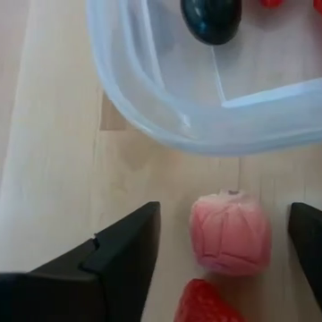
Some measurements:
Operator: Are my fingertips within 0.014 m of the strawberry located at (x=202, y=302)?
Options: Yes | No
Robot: No
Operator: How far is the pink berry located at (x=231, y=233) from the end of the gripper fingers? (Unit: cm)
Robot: 1.6 cm
